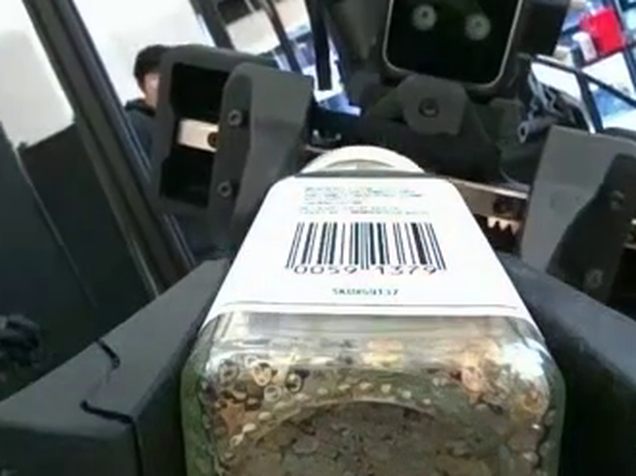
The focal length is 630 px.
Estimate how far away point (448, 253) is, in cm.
8.4
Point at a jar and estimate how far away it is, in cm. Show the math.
Location: (372, 384)
Edges: (197, 343), (542, 343)
Span in pixels = 542 − 197 = 345 px
True span ≈ 3.8 cm
Depth = focal length × true span ÷ span in pixels = 630 × 3.8 ÷ 345 = 6.9 cm
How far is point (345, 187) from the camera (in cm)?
10.9
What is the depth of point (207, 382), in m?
0.07
